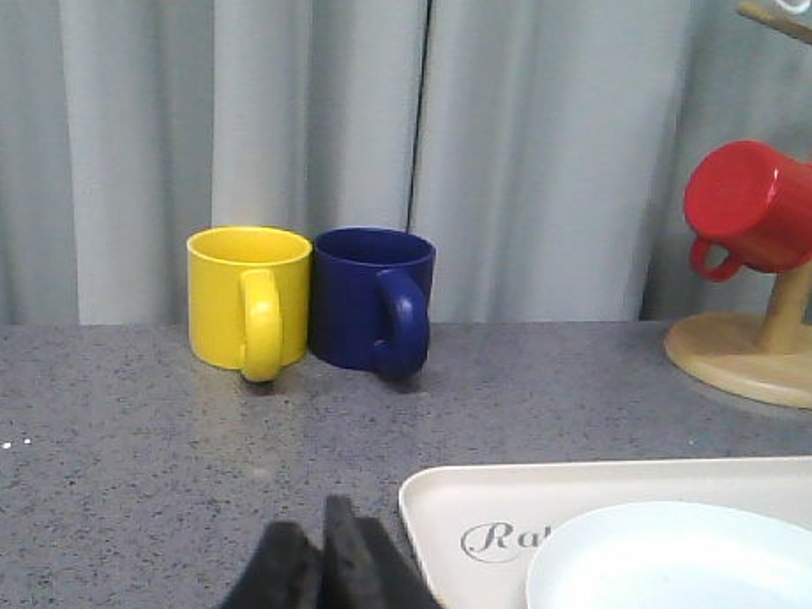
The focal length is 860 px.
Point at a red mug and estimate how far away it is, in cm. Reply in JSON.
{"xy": [761, 207], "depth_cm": 53.2}
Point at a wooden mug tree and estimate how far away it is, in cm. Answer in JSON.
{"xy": [795, 334], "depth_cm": 63.8}
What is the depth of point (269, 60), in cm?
60.6
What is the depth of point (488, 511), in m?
0.463
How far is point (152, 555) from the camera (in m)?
0.423
